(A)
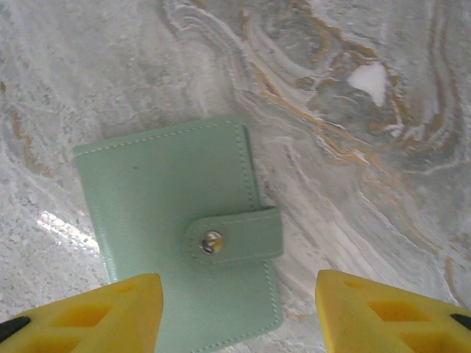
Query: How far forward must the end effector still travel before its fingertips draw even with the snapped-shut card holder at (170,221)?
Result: 3.6 centimeters.
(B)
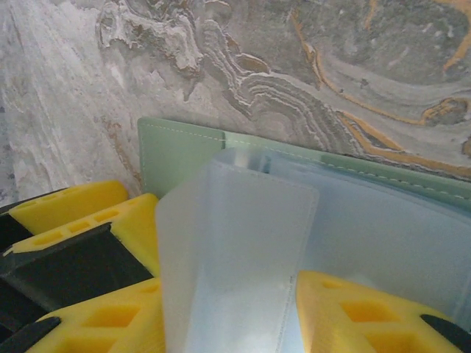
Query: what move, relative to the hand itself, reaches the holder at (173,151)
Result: 3.4 centimeters left, 1.9 centimeters up, 7.4 centimeters forward.
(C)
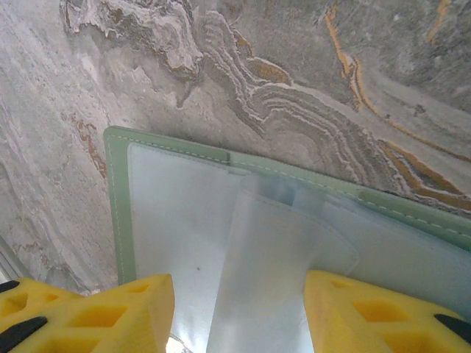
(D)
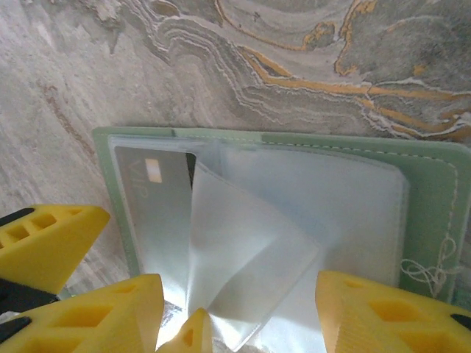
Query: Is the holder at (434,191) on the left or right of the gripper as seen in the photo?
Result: Right.
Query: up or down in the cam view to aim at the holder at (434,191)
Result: Up.
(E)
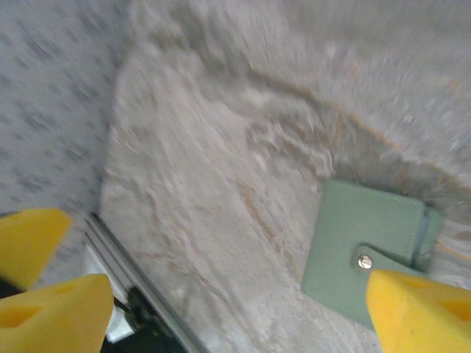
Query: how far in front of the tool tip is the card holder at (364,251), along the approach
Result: 9.5 centimeters.
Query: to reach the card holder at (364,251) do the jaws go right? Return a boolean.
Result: True
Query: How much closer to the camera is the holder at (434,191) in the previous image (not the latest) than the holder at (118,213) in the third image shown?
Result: 5.7 centimeters.
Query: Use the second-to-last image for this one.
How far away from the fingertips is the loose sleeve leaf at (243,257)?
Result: 2.2 centimeters.
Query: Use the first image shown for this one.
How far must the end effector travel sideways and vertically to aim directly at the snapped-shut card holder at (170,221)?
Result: 3.0 centimeters left, 0.1 centimeters up.
